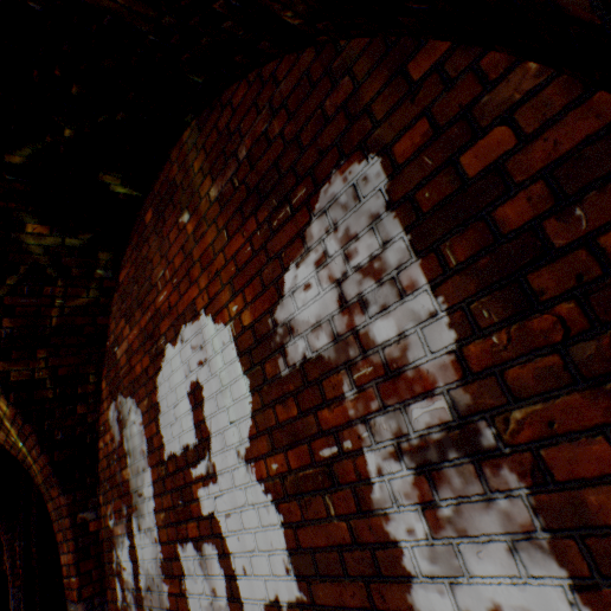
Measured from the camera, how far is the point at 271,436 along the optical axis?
1630 mm

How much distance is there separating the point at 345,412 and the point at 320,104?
1.13 m

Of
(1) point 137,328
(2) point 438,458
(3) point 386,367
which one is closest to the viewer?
(2) point 438,458

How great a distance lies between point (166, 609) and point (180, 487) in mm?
821

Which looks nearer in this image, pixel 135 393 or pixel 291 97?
pixel 291 97

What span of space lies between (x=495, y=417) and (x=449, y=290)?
0.34 metres

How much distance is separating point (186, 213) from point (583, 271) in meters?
2.04

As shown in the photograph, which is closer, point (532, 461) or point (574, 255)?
point (574, 255)

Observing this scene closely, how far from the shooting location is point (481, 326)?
3.13 feet

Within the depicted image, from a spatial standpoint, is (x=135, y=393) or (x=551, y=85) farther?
(x=135, y=393)

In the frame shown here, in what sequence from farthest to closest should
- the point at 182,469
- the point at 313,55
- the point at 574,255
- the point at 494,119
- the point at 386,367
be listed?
the point at 182,469
the point at 313,55
the point at 386,367
the point at 494,119
the point at 574,255

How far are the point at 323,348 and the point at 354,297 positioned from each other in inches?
9.3

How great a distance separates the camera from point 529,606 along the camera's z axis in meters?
0.88

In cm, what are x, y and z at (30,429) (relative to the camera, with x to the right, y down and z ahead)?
(-228, 102, 329)

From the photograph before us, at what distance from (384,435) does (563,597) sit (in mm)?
535

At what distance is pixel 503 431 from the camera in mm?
916

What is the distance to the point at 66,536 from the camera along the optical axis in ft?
11.2

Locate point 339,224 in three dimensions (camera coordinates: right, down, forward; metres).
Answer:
(0.12, -0.29, 1.33)

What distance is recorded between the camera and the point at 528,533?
88 cm

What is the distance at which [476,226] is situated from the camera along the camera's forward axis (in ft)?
3.15

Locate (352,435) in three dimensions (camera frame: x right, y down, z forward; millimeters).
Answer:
(161, 435, 1287)

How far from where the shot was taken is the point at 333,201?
136 cm

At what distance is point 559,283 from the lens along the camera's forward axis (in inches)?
32.3
